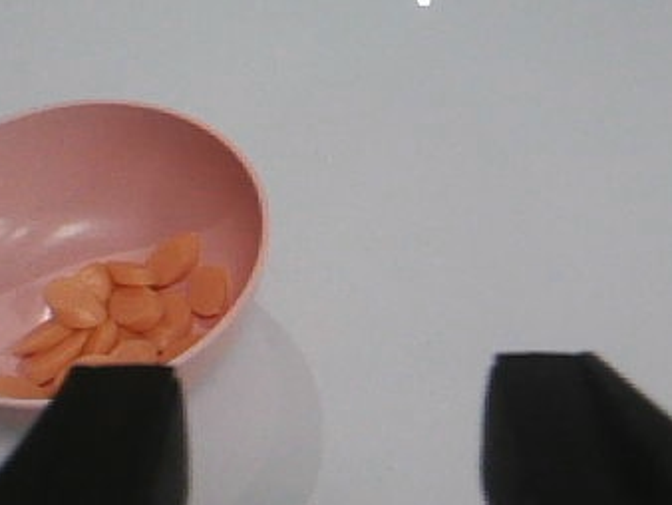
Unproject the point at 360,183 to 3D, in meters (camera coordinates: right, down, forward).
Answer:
(0.011, -0.030, 0.433)

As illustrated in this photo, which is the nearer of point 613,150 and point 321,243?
point 321,243

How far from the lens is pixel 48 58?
0.482 meters

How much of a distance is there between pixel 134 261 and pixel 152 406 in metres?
0.296

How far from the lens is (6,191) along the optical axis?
0.382 m

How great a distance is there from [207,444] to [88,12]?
0.262 meters

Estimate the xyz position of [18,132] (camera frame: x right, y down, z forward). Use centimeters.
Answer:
(-12.3, -4.7, 37.6)

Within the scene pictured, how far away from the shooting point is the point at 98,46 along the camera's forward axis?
48.8 cm

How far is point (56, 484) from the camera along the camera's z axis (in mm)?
93

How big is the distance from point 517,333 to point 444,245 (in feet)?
0.163

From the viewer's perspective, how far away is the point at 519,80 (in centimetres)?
48.0

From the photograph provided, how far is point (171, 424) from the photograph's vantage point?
105 millimetres

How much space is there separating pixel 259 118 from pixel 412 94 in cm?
7.6

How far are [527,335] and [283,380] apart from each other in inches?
3.80

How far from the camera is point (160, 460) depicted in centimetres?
9.8

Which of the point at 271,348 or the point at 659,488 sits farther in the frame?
the point at 271,348

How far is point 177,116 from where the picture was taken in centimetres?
37.6

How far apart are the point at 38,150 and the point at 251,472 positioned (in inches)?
5.90

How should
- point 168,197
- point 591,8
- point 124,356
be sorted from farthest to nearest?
1. point 591,8
2. point 168,197
3. point 124,356

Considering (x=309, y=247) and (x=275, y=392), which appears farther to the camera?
(x=309, y=247)

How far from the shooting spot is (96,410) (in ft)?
0.338

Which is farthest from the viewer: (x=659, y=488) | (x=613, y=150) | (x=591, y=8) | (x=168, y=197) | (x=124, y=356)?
(x=591, y=8)

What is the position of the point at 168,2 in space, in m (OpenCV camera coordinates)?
(-0.090, -0.134, 0.514)
